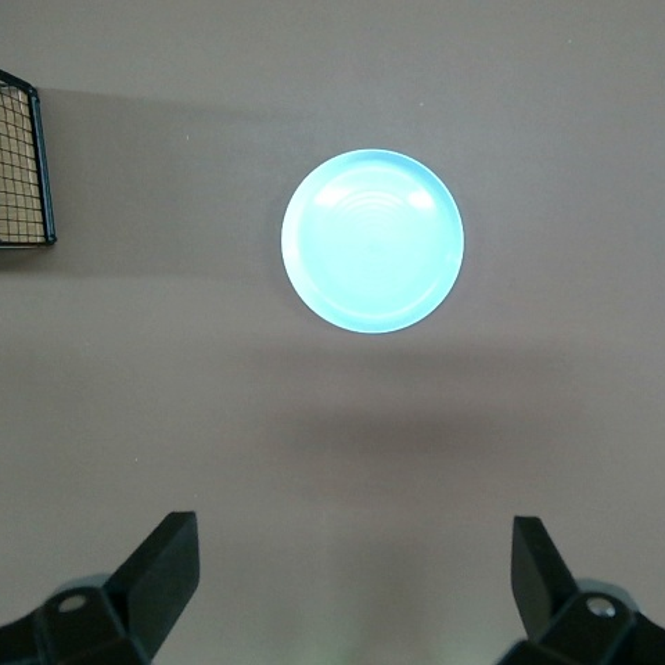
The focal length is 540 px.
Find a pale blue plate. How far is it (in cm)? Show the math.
Location: (371, 232)
Opposite edges: (372, 150), (372, 333)
Apparent size = 333 − 150 = 183 px
Real size ≈ 18.7 cm
Distance from the camera = focal length × real size ÷ apparent size = 540 × 18.7 ÷ 183 = 55.2 cm
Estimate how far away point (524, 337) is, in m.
0.58
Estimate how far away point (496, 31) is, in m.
0.53
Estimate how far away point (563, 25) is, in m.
0.53
